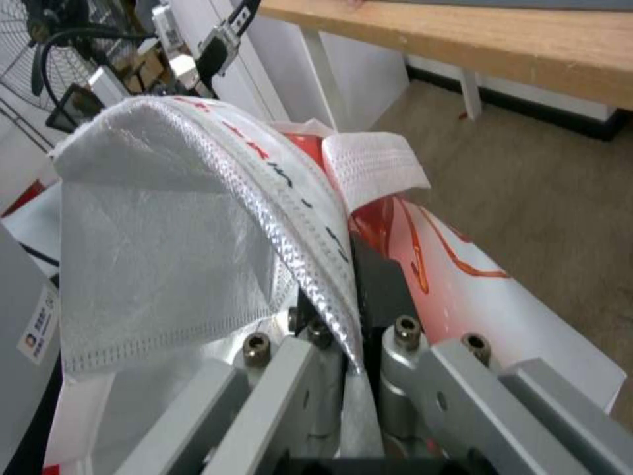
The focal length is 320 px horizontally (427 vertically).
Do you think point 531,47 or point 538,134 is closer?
point 531,47

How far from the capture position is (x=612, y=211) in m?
0.83

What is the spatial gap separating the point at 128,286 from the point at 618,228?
42.19 inches

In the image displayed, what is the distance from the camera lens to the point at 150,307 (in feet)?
0.62

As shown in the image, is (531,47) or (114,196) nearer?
(114,196)

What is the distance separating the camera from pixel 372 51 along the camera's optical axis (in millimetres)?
1477

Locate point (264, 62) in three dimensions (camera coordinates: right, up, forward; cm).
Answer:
(-22.4, 55.7, 133.8)

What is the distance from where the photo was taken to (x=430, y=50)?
303 millimetres

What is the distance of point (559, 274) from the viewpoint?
824mm

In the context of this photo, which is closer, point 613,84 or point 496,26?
point 613,84

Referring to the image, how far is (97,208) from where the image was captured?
0.17 meters

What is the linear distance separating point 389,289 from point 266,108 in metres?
1.37

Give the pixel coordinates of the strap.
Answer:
[316, 244]

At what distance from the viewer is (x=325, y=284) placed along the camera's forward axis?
0.310ft

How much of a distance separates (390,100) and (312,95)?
0.41 metres

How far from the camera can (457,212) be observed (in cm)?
108.7

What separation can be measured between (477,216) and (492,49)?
89.1 centimetres

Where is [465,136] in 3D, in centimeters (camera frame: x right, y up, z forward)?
(57.3, 30.3, 124.4)
